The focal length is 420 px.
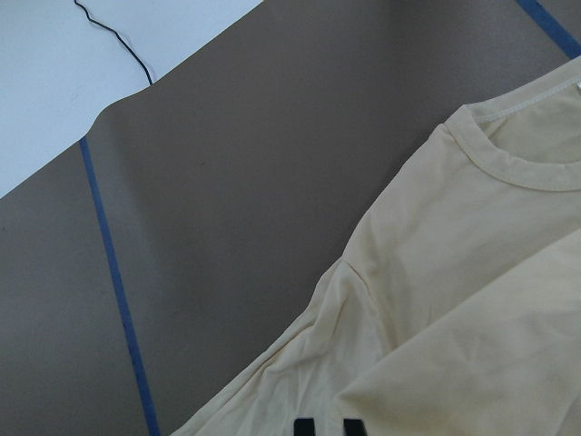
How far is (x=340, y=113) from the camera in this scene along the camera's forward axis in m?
0.333

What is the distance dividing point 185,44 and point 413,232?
0.441 meters

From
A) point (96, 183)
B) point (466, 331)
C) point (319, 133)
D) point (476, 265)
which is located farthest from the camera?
point (96, 183)

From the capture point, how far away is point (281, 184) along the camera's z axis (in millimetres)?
339

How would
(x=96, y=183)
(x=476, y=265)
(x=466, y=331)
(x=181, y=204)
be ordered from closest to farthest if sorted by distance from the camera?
(x=466, y=331)
(x=476, y=265)
(x=181, y=204)
(x=96, y=183)

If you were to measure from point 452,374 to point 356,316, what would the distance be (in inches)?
2.72

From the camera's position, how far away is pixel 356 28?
0.348 metres

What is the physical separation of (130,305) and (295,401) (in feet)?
0.561

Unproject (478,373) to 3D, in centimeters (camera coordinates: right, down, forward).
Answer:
(10.1, 8.4, 22.5)

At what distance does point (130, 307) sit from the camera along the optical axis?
1.203 ft

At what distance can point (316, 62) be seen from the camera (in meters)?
0.355

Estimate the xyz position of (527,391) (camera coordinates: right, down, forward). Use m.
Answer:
(0.125, 0.092, 0.221)

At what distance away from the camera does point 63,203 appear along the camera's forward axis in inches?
17.12

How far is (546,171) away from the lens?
263mm

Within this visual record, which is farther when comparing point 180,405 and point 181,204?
point 181,204

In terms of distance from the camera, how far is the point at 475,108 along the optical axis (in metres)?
0.291

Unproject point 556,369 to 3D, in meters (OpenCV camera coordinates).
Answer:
(0.139, 0.080, 0.220)

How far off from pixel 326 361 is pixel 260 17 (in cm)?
30.8

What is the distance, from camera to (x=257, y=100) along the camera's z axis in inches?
14.53

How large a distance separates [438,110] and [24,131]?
64.6 cm

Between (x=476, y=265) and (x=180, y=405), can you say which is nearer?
(x=476, y=265)

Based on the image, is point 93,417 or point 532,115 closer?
point 532,115

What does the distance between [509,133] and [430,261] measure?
0.099 meters
